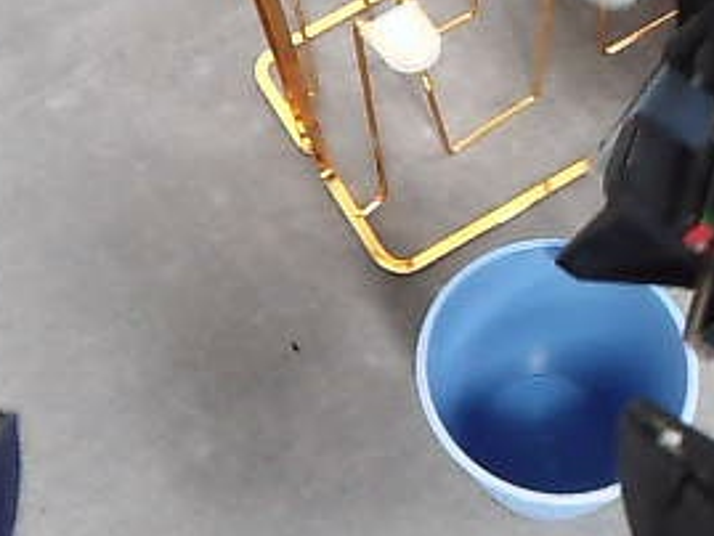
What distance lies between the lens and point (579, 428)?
0.452m

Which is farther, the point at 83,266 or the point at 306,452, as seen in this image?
the point at 83,266

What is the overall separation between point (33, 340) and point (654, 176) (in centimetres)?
31.1

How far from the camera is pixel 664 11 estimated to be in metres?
0.535

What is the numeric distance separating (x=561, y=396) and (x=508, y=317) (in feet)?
0.172

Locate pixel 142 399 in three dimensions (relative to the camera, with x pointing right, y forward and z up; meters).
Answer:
(-0.089, 0.497, -0.054)

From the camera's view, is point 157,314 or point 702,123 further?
point 157,314

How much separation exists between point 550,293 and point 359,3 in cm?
20.4

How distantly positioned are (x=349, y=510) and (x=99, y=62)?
0.244 metres

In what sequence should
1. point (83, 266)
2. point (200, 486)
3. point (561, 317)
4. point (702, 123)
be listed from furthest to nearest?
point (83, 266), point (200, 486), point (561, 317), point (702, 123)

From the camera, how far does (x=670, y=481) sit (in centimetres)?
11.7

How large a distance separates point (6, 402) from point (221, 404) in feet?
0.302

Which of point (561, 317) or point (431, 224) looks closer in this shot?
point (561, 317)

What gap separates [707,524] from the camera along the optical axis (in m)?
0.110

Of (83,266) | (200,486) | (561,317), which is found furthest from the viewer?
(83,266)

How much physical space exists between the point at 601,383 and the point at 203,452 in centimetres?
15.9

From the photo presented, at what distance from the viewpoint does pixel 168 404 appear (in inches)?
19.46

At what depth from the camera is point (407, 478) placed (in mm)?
471

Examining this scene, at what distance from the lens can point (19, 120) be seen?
55.6 cm

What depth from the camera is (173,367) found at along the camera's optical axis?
0.500m

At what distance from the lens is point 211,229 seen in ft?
1.715

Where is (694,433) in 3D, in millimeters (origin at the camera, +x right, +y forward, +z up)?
(34, 123, -17)

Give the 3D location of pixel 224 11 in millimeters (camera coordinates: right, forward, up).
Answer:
(-63, 566, 122)
